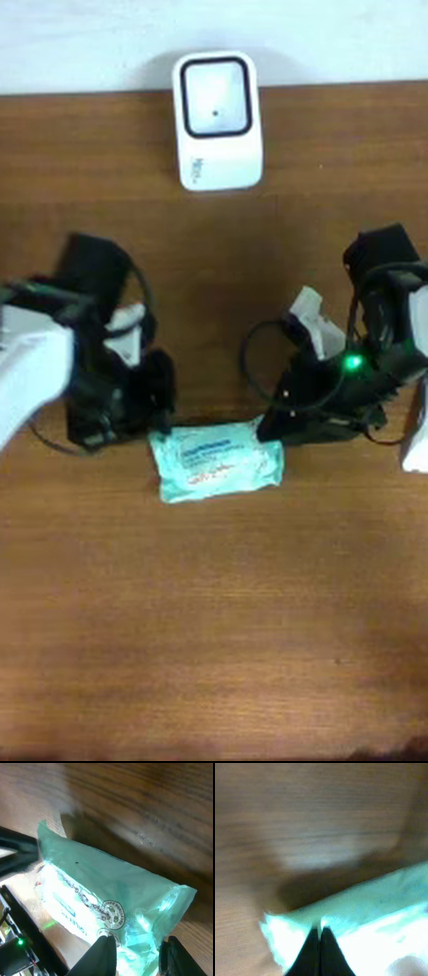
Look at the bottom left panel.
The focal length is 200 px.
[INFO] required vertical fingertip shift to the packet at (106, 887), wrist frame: Up 0.8 in.
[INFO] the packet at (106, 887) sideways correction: Left 0.6 in.
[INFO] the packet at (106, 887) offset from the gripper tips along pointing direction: 0.8 in.
